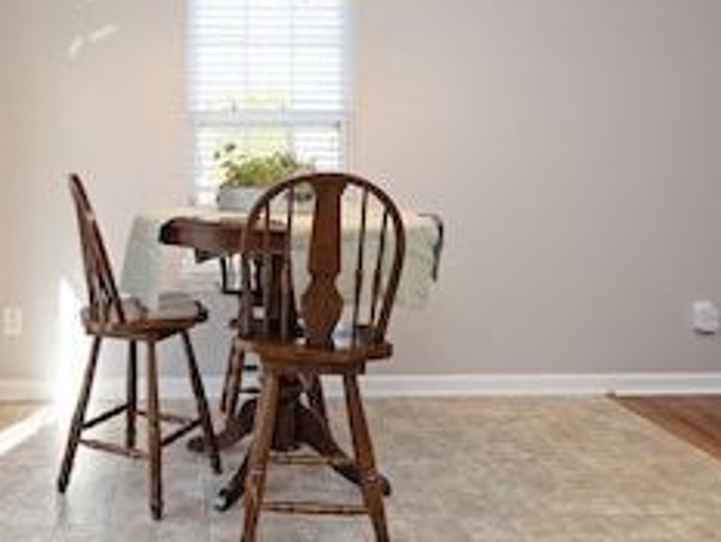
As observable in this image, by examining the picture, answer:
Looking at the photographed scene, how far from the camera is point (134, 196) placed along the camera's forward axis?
151 inches

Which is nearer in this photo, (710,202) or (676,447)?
(676,447)

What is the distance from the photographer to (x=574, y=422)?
3.99 metres

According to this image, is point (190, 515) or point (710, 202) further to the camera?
point (710, 202)

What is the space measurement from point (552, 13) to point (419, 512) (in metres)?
2.54

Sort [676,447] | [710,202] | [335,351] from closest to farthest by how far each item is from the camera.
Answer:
1. [335,351]
2. [676,447]
3. [710,202]

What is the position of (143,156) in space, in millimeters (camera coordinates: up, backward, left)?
(544, -3799, 1035)

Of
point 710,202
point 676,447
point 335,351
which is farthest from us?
point 710,202

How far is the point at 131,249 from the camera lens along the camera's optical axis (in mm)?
2933

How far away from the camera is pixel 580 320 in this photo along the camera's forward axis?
14.6ft

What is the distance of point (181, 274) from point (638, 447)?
6.57 ft

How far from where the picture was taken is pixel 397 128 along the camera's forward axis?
13.4ft

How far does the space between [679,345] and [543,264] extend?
0.78 m

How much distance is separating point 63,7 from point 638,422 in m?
3.15

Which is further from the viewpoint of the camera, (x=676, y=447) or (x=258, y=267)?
(x=676, y=447)

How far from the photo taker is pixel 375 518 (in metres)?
2.39

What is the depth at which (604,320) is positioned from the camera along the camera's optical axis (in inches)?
177

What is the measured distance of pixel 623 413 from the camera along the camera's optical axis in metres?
4.17

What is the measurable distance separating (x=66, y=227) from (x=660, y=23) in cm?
308

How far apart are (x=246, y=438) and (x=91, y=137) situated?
5.08ft

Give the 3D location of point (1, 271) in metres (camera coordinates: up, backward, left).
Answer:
(0.00, -3.72, 1.69)

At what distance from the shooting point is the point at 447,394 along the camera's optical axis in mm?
4286

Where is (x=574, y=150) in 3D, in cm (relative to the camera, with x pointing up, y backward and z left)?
(63, -435, -100)
